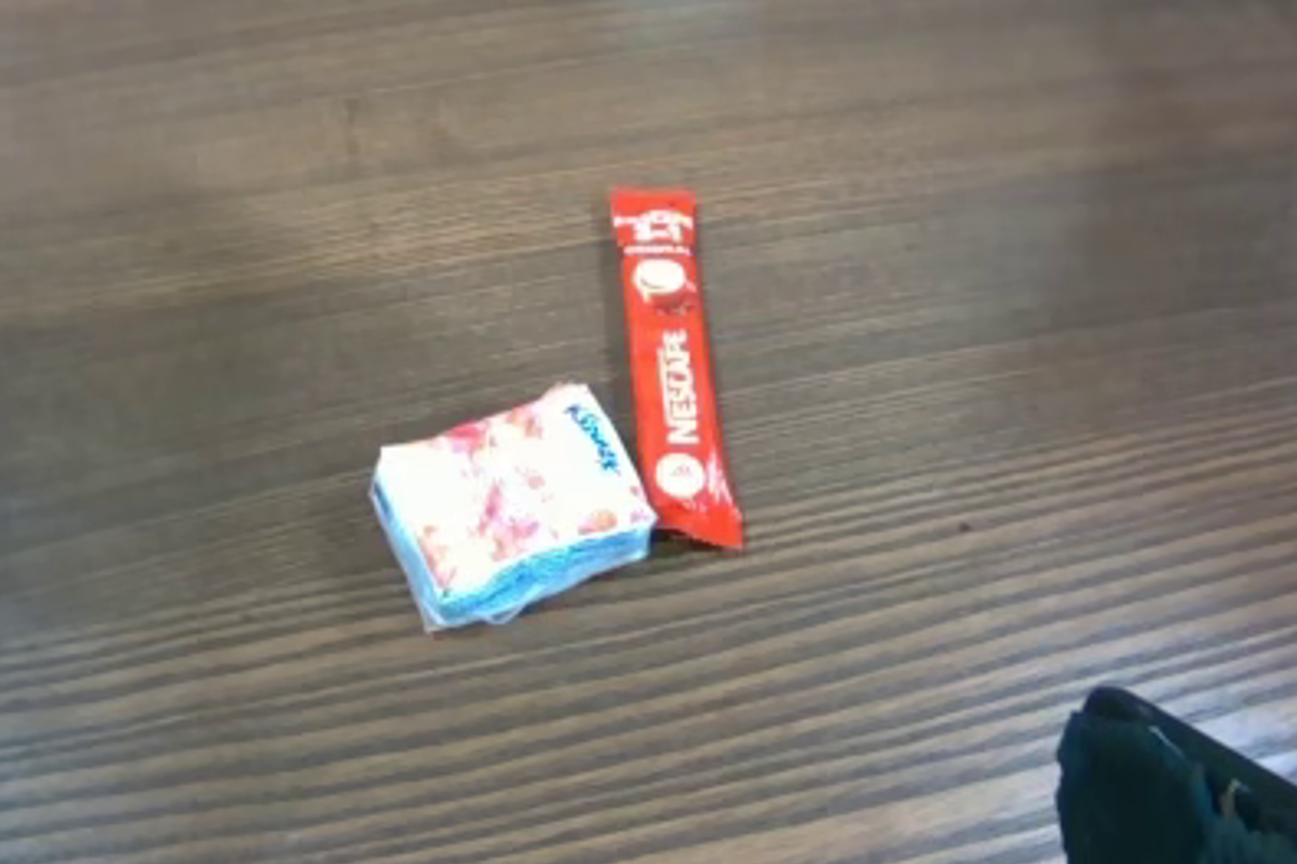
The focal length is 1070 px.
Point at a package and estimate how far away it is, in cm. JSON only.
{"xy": [507, 500], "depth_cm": 30.4}
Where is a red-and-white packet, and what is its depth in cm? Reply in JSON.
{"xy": [655, 211], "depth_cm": 40.7}
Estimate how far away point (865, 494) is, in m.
0.348
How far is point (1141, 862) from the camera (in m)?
0.081
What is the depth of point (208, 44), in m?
0.467
